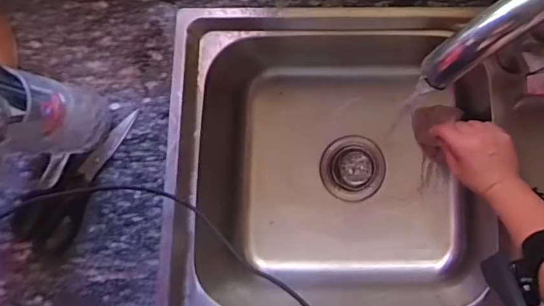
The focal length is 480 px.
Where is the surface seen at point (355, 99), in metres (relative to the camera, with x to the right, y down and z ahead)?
(0.145, -0.091, 0.809)

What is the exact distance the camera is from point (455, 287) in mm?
641

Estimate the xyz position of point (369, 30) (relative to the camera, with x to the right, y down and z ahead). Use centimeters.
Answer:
(13.6, -17.0, 63.9)

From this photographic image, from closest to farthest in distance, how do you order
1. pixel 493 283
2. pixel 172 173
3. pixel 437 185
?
pixel 493 283
pixel 172 173
pixel 437 185

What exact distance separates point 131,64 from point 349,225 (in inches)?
16.66

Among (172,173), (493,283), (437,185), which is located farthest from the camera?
(437,185)

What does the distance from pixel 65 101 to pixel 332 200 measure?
0.427m

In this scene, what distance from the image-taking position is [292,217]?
847 mm

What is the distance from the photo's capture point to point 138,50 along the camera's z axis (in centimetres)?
68.9

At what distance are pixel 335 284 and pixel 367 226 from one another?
0.374 ft

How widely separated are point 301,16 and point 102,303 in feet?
1.446

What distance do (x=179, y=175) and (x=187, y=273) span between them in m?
0.125

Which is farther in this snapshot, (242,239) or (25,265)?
(242,239)

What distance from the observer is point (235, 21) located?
0.662 meters

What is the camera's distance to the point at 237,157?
2.634ft

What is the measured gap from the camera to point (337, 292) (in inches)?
28.93

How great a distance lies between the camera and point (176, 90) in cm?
66.9

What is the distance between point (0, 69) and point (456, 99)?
23.66 inches

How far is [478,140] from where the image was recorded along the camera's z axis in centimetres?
55.6

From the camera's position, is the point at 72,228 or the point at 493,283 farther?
the point at 72,228

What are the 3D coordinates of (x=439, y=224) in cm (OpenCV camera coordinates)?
(26.7, 11.6, 74.4)

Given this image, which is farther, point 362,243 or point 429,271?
point 362,243

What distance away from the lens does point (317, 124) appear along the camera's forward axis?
0.822 meters
